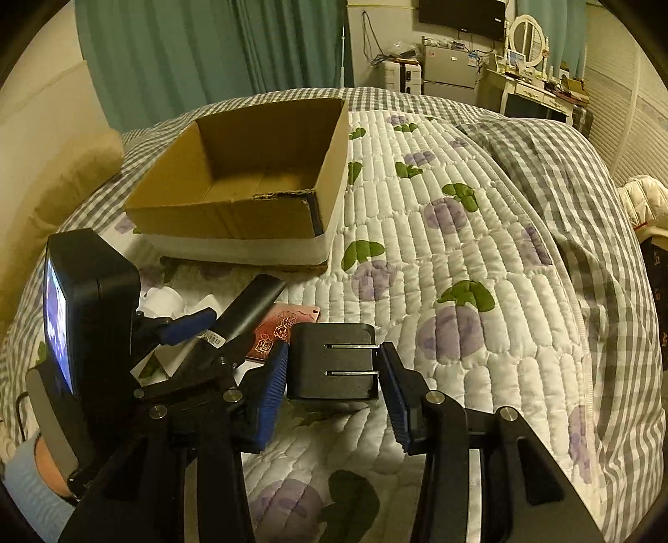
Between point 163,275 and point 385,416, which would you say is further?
point 163,275

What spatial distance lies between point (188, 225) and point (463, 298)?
234 mm

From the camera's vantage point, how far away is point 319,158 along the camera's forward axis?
338 millimetres

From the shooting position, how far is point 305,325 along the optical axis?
0.122m

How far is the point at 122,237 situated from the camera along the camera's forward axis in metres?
0.270

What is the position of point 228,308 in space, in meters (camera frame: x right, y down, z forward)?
(-0.092, 0.024, 0.211)

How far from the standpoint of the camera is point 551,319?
0.112m

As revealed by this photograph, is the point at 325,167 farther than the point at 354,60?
No

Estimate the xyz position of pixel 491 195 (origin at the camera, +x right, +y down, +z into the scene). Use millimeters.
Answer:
(160, -86, 216)

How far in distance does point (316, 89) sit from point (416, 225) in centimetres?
52.2

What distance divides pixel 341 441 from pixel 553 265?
0.182 m

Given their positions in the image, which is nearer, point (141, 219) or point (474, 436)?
point (474, 436)

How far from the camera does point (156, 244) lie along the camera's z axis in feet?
0.812

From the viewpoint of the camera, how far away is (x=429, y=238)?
0.238 m

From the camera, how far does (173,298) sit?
22.6 centimetres

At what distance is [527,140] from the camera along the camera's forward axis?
0.698 ft

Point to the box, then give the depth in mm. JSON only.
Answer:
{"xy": [250, 217], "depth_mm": 193}

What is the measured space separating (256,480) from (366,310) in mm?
167
